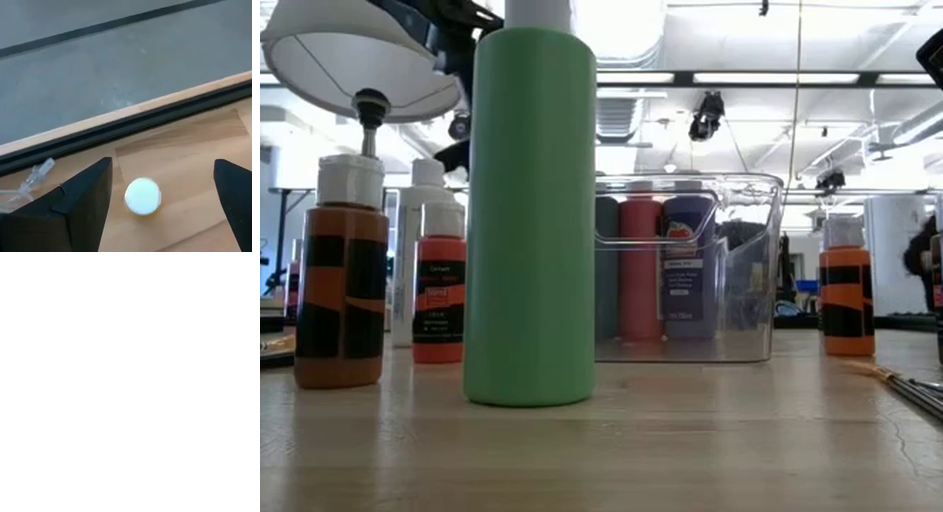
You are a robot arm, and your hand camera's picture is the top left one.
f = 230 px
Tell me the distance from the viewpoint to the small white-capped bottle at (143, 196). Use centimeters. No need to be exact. 17 cm
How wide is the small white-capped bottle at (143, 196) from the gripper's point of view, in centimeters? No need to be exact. 3 cm
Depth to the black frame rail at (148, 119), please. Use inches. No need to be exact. 11 in
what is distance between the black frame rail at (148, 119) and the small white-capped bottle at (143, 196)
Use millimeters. 132 mm
